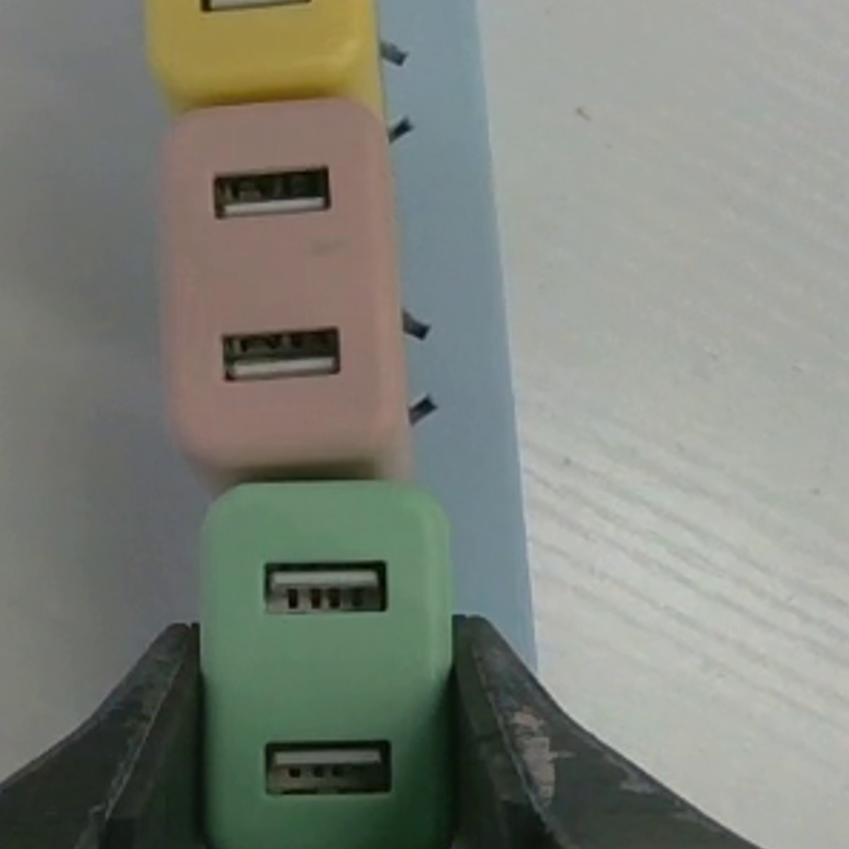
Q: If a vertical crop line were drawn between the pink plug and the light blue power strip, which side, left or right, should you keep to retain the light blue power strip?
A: right
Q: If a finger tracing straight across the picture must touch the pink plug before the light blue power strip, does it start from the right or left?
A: left
